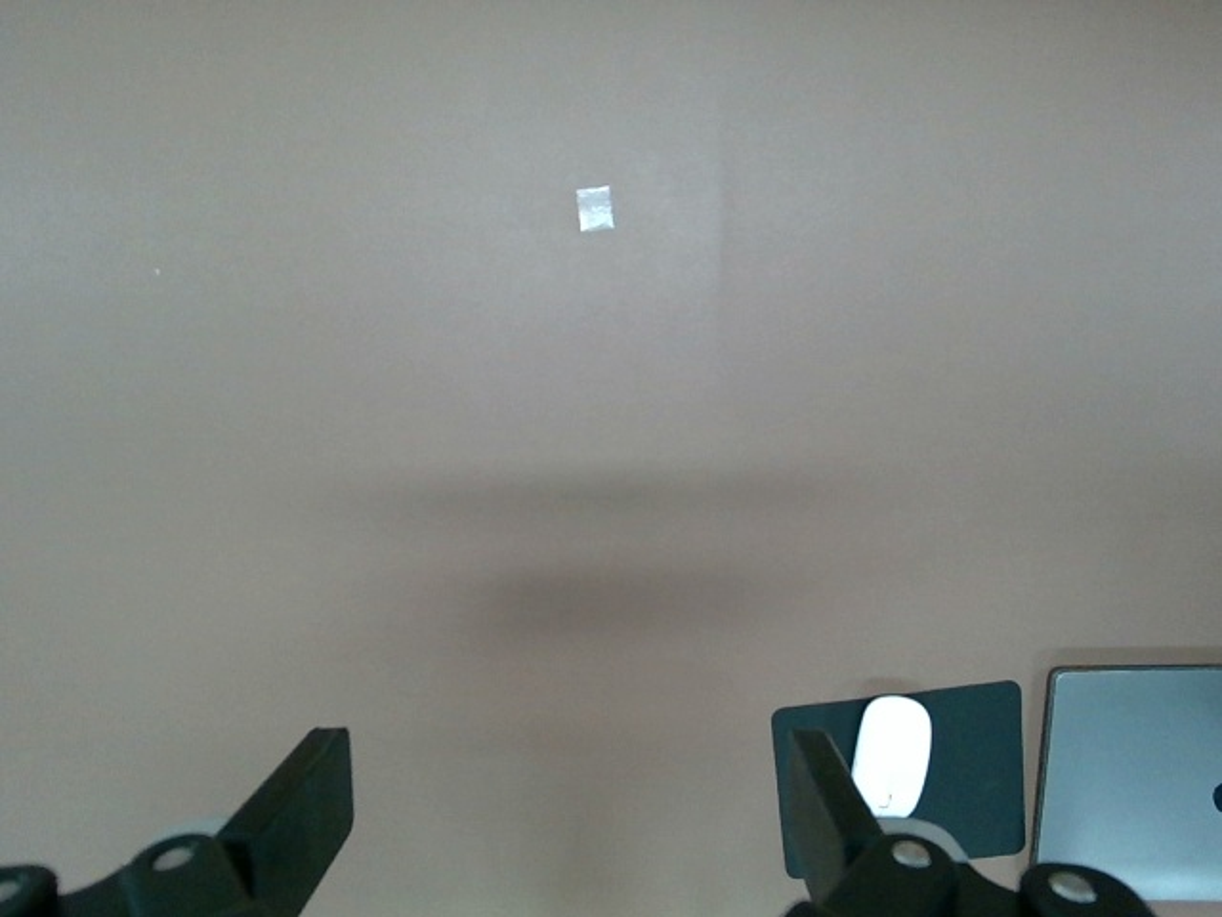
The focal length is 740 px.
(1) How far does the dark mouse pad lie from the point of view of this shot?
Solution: ~622mm
